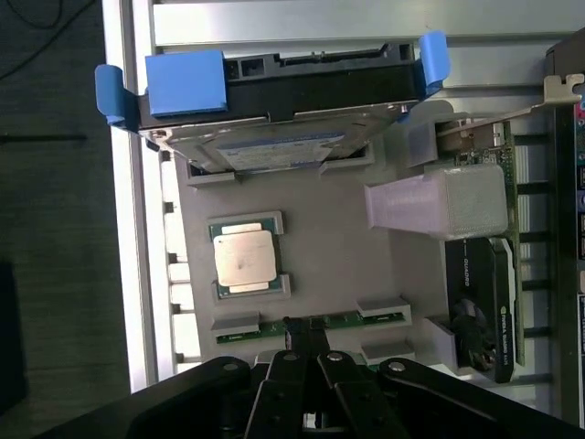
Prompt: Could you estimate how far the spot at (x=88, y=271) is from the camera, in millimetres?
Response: 1121 millimetres

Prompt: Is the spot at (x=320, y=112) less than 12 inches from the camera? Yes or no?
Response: yes

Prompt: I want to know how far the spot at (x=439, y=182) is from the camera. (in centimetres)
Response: 14.3 centimetres

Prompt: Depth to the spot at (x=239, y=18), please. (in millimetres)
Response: 277 millimetres

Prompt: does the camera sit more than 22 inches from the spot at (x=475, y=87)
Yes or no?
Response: no

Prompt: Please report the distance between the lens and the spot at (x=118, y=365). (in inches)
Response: 44.7 inches

